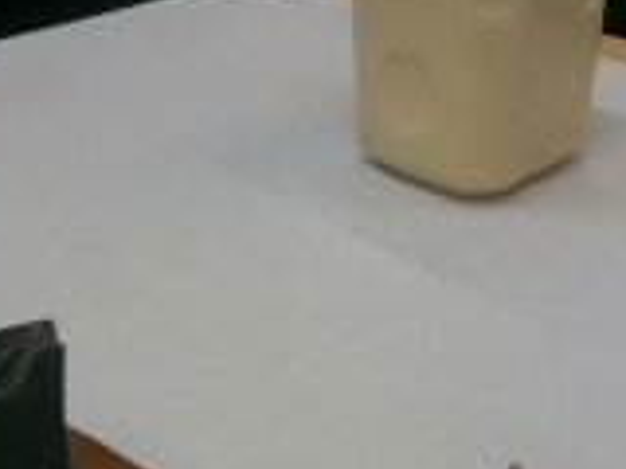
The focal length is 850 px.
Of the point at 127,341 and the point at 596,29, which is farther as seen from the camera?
the point at 596,29

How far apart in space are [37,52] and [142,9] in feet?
0.354

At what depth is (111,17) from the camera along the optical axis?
62.5 cm

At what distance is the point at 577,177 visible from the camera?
36.6cm

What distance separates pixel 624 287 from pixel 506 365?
0.063 metres

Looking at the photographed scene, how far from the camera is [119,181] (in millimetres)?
388

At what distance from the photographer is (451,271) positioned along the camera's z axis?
0.307m

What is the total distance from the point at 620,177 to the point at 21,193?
26.0 centimetres

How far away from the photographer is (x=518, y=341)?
26.7 centimetres

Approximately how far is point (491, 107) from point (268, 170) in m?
0.110

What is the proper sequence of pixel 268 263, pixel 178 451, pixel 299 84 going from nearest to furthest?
pixel 178 451
pixel 268 263
pixel 299 84

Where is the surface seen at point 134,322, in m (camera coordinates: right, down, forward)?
(-0.060, 0.030, 0.288)

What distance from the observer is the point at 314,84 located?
487mm

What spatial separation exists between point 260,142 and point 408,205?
9.7 cm

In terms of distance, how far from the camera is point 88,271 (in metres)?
0.321

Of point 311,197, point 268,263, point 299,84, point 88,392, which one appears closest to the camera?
point 88,392

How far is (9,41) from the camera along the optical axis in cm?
58.5

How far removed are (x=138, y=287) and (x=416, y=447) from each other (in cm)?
12.7

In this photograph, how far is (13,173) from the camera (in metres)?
0.402

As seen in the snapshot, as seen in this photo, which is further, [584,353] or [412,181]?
[412,181]

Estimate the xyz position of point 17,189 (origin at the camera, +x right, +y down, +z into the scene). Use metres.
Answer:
(-0.131, -0.019, 0.385)

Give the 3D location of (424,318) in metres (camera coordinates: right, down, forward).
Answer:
(0.037, 0.028, 0.282)

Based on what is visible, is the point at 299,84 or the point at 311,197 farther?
the point at 299,84
